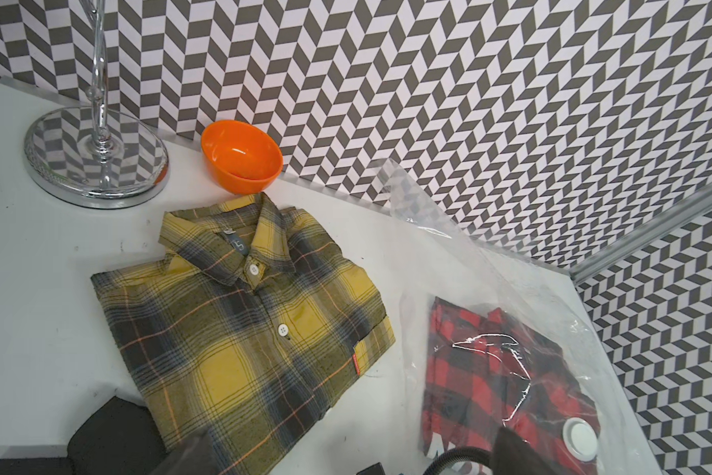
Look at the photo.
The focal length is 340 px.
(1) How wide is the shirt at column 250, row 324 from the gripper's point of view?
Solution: about 27.6 cm
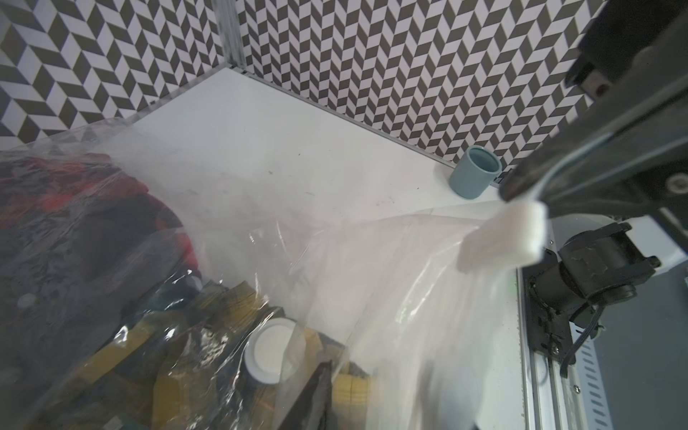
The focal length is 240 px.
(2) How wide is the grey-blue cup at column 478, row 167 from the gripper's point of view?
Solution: about 6.8 cm
